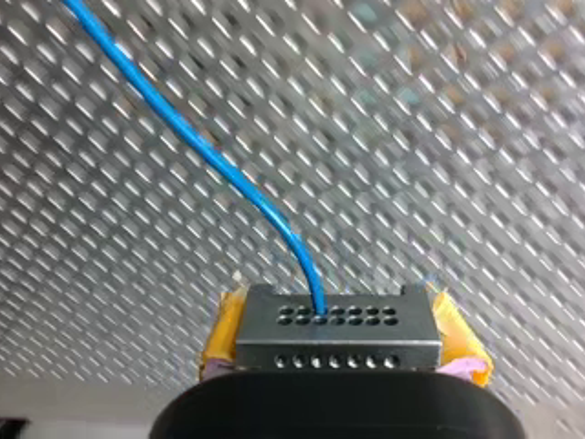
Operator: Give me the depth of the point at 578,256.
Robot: 11.6 inches.
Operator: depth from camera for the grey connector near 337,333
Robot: 4.3 inches.
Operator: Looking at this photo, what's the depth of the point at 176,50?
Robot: 10.4 inches.
